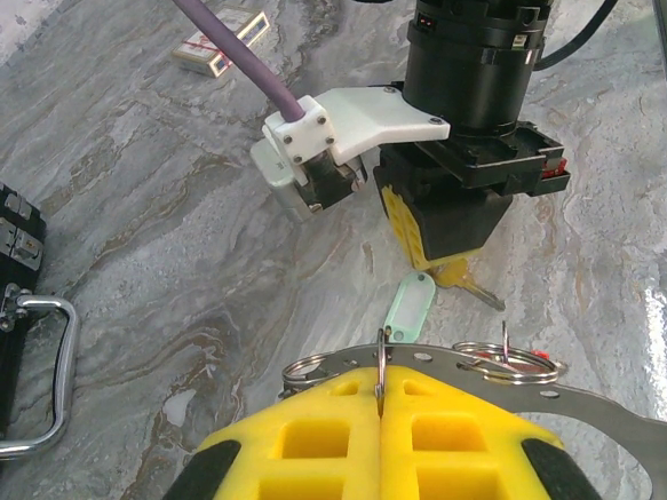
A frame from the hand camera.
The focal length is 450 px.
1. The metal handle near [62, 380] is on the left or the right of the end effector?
Confirmed: left.
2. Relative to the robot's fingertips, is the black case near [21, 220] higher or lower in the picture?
The black case near [21, 220] is higher in the picture.
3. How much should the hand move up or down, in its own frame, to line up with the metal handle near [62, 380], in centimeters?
Shift 13.9 centimeters down.
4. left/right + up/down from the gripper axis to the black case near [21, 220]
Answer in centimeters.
The gripper should go 27.2 centimeters to the left and 7.0 centimeters down.
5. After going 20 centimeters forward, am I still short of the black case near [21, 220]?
yes
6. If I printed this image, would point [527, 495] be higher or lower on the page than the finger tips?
Point [527, 495] is lower in the image.
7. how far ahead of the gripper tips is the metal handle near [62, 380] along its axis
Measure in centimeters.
14.2 centimeters in the pointing direction.
